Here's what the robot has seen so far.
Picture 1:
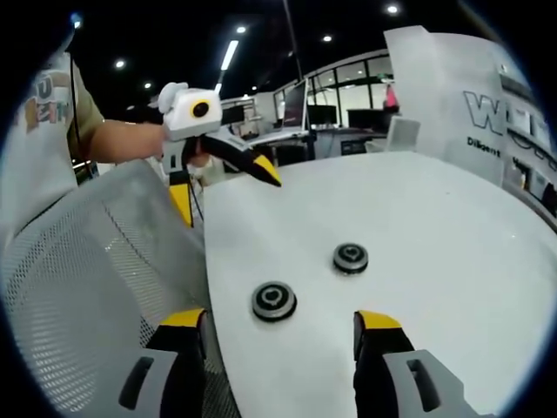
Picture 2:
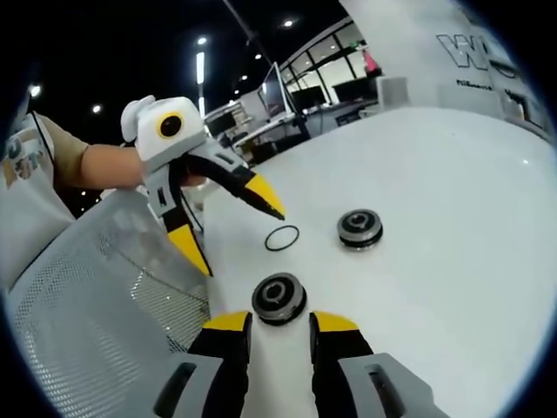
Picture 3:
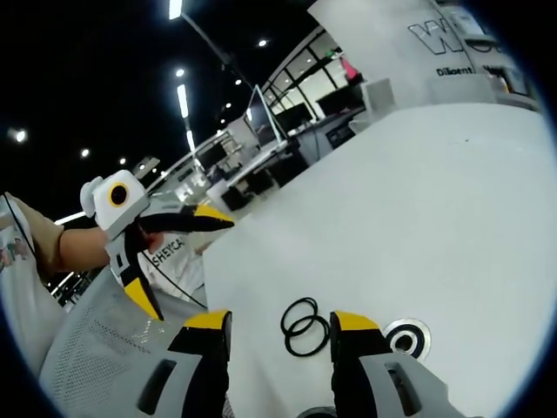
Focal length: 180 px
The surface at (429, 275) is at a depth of 12.4cm.
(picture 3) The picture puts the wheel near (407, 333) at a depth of 8.6cm.
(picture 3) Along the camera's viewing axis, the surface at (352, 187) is 33.9cm out.
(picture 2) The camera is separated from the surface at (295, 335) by 11.5cm.
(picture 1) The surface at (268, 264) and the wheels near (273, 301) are 7.5cm apart.
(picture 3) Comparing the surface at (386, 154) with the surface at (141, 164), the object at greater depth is the surface at (141, 164).
